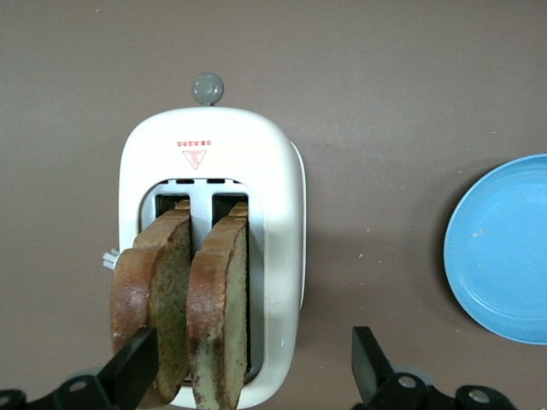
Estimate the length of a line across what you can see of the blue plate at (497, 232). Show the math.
Physical size ≈ 17.7 cm
Edges: (495, 168), (495, 332)
Apparent size = 332 - 168 = 164 px
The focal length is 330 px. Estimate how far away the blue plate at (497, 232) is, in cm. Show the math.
Depth = focal length · physical size / apparent size = 330 · 17.7 / 164 = 35.6 cm
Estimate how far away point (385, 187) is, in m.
0.37
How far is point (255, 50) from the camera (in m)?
0.37
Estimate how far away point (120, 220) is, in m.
0.24
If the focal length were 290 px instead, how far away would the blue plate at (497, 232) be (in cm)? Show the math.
Depth = focal length · physical size / apparent size = 290 · 17.7 / 164 = 31.3 cm
